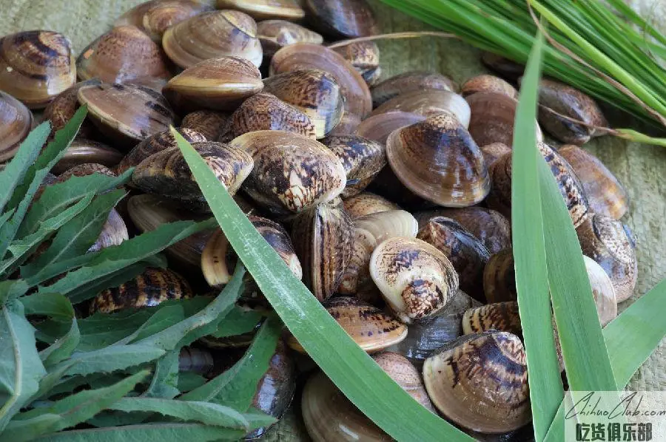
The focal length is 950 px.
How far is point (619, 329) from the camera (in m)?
0.34
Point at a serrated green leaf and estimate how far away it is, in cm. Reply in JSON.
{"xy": [185, 411], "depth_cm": 29.6}
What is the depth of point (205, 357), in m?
0.35
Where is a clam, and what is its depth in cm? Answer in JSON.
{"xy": [180, 177], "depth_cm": 34.6}
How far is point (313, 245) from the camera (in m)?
0.35
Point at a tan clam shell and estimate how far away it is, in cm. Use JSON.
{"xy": [362, 324], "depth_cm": 35.1}
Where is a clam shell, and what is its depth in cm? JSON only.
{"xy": [291, 171], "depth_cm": 36.5}
